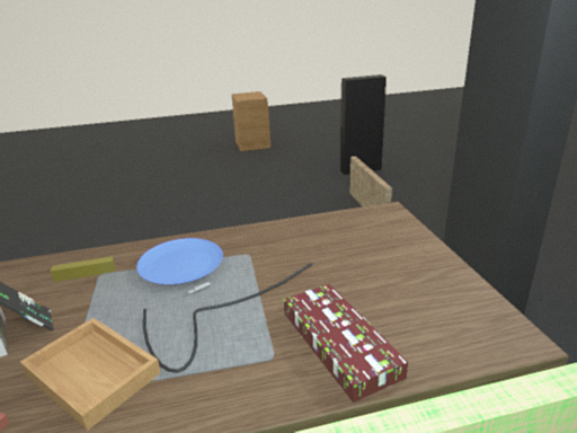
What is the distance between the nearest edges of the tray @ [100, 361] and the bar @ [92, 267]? 16.5 centimeters
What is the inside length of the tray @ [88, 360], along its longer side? 13.6 centimeters
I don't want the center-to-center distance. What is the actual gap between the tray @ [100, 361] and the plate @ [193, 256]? 12.2 centimeters
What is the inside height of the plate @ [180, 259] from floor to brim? 0.9 centimeters
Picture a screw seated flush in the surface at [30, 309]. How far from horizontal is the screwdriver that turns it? 34 degrees
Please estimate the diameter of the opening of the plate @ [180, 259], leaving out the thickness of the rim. 15.3 centimeters
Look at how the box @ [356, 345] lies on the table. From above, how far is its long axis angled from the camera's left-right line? 64 degrees
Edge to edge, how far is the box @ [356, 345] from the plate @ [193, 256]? 16.7 centimeters
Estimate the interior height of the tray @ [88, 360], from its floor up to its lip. 1.8 centimeters
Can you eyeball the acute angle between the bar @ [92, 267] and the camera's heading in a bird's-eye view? 77 degrees
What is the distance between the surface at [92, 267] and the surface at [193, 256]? 17.9 centimeters
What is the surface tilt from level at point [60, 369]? 0 degrees
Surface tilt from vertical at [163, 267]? 90 degrees
